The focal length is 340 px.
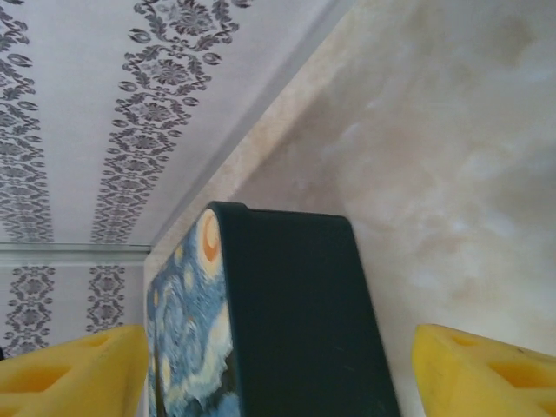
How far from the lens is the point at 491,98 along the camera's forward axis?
124 mm

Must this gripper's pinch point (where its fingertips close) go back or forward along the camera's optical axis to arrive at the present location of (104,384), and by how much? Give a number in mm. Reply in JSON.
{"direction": "back", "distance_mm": 21}

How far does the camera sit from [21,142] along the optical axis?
35.6 cm

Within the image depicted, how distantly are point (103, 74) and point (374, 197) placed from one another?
0.247 metres

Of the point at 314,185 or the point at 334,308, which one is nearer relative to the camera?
the point at 334,308

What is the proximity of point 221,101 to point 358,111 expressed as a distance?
0.182 meters

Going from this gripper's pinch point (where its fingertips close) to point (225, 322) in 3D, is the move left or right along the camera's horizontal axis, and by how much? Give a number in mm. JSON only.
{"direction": "left", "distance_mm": 21}

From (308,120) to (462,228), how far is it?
12.7cm

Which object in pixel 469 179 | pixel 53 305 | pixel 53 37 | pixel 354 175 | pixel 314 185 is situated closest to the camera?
pixel 469 179

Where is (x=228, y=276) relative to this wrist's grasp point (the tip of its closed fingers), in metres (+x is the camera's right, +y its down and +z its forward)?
(-0.020, -0.010, 0.043)

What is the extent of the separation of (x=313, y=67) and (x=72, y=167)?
0.338 meters

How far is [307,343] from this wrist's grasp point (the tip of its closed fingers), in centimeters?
5.2

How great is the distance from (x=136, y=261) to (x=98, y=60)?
58.3 cm

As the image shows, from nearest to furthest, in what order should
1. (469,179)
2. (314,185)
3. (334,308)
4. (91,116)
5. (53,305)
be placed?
(469,179)
(334,308)
(314,185)
(91,116)
(53,305)

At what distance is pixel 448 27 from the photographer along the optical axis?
14.1 cm

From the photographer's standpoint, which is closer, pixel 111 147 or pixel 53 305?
pixel 111 147

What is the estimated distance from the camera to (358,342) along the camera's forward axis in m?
0.153

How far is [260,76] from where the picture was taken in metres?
0.295

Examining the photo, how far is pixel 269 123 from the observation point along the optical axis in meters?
0.273

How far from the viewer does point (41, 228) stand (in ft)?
1.976

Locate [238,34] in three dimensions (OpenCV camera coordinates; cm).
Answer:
(-3.0, -13.5, 25.8)

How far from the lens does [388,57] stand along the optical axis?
0.169 meters

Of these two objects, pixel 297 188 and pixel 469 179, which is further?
pixel 297 188

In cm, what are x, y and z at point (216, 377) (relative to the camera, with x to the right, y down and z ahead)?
(-2.5, 6.7, 13.8)

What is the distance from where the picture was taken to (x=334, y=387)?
0.138 metres

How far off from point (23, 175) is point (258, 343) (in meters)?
0.435

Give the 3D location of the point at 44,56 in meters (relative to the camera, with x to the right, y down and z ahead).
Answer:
(-0.178, -0.119, 0.258)
